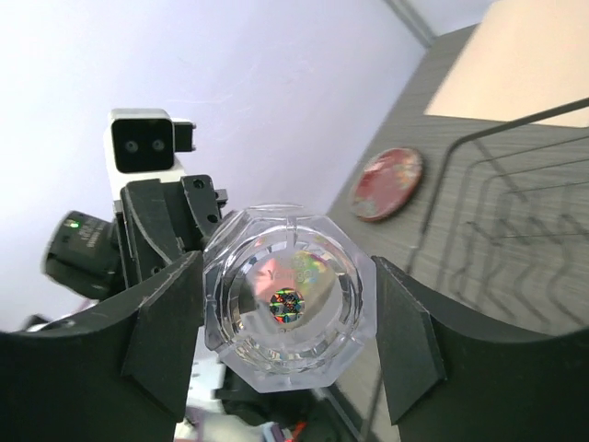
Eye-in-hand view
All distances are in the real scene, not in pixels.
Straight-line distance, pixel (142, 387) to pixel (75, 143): 671 mm.
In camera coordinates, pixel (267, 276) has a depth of 131 mm.
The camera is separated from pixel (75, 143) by 626 mm.
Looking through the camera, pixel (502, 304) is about 397 mm away.
